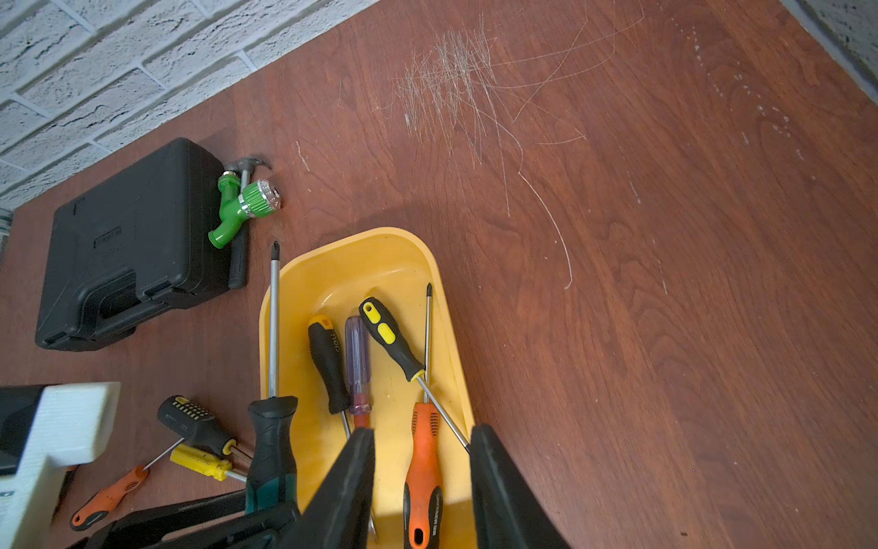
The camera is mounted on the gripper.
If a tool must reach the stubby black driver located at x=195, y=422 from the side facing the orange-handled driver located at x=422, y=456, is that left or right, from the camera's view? right
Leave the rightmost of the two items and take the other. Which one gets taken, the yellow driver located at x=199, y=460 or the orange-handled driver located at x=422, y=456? the yellow driver
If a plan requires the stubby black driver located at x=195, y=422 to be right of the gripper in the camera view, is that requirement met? no
